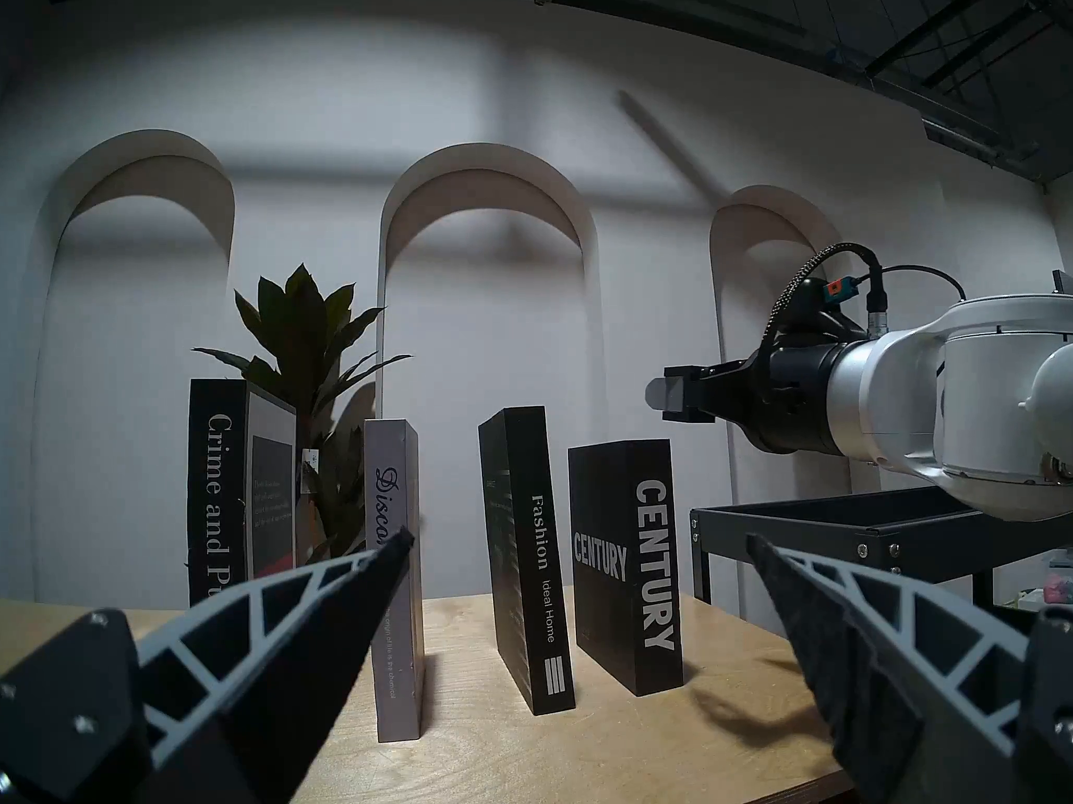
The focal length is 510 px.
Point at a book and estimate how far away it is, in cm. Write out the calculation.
Location: (389, 437)
Endpoints: (389, 419), (399, 740)
Apparent size = sqrt((399 - 389)^2 + (740 - 419)^2) = 321 px
Real size: about 23.9 cm
Distance = focal length * real size / apparent size = 510 * 23.9 / 321 = 38.0 cm
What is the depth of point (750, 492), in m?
2.19
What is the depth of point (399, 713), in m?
0.35
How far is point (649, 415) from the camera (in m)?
1.89
